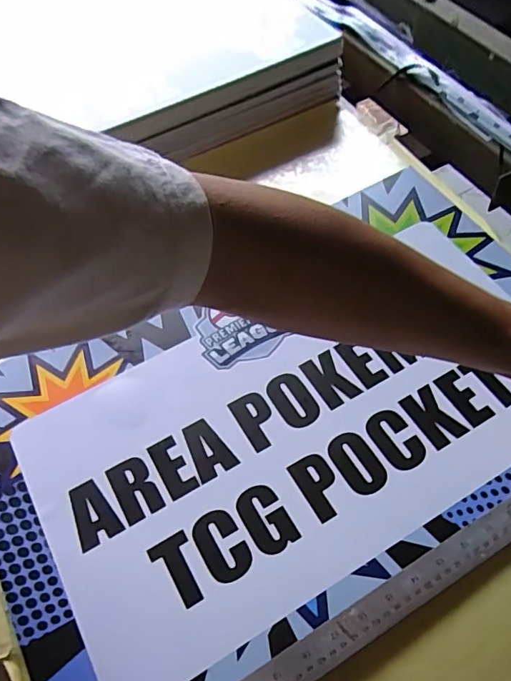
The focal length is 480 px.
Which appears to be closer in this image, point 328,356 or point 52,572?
point 52,572

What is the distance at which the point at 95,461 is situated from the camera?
44.8 centimetres

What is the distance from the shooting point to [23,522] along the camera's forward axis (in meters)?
0.422

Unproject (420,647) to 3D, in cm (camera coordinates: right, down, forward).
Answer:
(12.4, 23.2, 32.2)

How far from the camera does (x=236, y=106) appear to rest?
2.245 feet

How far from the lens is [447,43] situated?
77.1 cm

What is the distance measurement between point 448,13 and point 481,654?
2.819 ft

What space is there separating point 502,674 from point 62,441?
42.2 cm

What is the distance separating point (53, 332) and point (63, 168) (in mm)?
79

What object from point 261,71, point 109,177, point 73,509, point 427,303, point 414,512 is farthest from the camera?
point 261,71

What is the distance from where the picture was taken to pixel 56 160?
0.746 ft

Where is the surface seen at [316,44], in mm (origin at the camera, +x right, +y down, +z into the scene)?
(83, -366, 683)

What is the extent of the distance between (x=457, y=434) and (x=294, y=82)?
507mm

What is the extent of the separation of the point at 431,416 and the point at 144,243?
1.012 feet

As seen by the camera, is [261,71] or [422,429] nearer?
[422,429]

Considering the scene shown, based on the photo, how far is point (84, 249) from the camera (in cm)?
23.1

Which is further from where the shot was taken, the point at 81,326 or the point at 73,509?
the point at 73,509

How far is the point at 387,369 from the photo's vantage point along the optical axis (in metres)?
0.467

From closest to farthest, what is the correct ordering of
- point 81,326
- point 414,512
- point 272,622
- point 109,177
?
point 109,177 → point 81,326 → point 272,622 → point 414,512

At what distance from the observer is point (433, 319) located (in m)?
0.313

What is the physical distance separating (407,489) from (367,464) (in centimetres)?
4.2

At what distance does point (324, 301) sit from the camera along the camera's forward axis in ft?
1.027

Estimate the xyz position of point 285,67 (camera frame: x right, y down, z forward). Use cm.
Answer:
(4.3, -32.8, 66.5)
